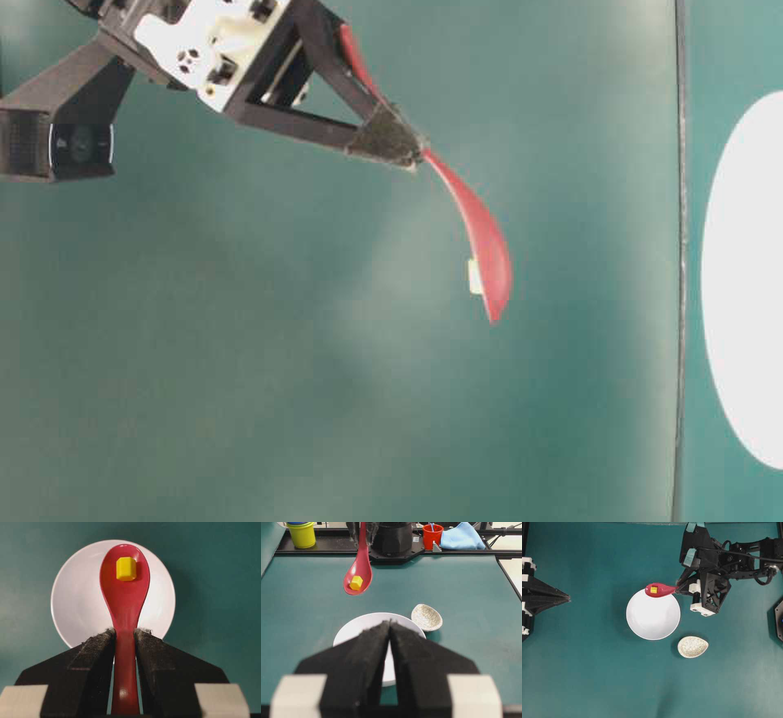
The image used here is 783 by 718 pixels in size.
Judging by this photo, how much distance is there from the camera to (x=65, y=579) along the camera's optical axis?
328 mm

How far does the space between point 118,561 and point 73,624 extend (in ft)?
0.640

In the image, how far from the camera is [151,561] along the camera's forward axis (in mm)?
332

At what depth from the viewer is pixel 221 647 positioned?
0.370m

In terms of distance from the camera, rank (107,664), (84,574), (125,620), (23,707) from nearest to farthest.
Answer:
(23,707) < (107,664) < (125,620) < (84,574)

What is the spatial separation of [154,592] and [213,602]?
3.64 inches

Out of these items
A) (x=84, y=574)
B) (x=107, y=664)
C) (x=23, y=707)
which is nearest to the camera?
(x=23, y=707)

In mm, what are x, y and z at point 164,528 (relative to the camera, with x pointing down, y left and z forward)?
(-139, -51, 387)

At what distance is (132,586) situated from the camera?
0.162 m

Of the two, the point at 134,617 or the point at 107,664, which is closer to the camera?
the point at 107,664

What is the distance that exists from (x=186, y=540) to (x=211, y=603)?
0.323ft

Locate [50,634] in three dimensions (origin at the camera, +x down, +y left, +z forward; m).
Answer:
(0.016, 0.116, 0.389)

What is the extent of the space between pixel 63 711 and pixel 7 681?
14.02 inches

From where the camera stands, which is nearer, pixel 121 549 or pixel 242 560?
pixel 121 549

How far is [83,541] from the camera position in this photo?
393 millimetres

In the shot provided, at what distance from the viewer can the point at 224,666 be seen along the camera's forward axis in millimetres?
368

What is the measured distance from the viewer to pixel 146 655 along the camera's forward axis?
0.112 meters

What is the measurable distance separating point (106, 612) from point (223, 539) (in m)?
0.196

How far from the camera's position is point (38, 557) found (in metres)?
0.396

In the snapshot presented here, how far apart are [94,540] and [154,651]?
0.318m

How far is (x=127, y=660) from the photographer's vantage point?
5.41 inches

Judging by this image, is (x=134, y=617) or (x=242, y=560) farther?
(x=242, y=560)

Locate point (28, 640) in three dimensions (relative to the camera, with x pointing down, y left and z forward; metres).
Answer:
(0.025, 0.148, 0.390)
